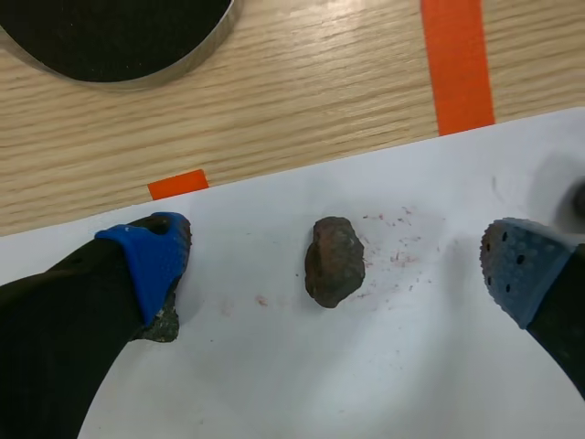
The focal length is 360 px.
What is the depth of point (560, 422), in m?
0.15
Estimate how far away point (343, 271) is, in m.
0.11
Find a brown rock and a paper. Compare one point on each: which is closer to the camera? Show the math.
Brown rock: pixel (335, 260), depth ≈ 11.1 cm
Paper: pixel (411, 366), depth ≈ 14.1 cm
Depths: 11.1 < 14.1
Closer to the camera: brown rock
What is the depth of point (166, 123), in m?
0.12
